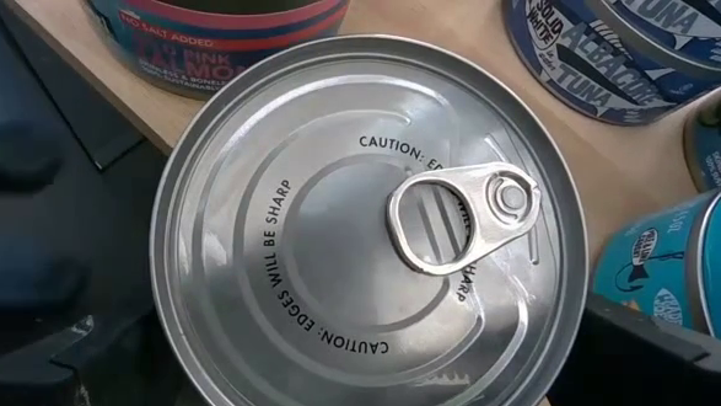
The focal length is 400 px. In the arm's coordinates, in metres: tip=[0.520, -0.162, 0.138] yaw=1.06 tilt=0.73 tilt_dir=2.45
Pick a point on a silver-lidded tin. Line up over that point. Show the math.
Silver-lidded tin: pixel (358, 240)
Spot straight below the gripper: (366, 289)
Gap right in the image ≈ -0.010 m
Gap up in the image ≈ 0.005 m
Image right, in the arm's axes = (cos(yaw), sin(yaw)) = (cos(1.06), sin(1.06)) = (0.489, 0.872)
Image up, in the arm's axes = (-sin(yaw), cos(yaw)) = (-0.872, 0.489)
Move = gap right · image right + gap up · image up = -0.010 · (0.489, 0.872) + 0.005 · (-0.872, 0.489) = (-0.009, -0.006) m
Goal = tip + move = (0.520, -0.162) + (-0.009, -0.006) = (0.511, -0.168) m
Distance to move = √((-0.009)² + (-0.006)²) = 0.011 m
Already lined up (within 0.02 m)? 0.011 < 0.02, so yes
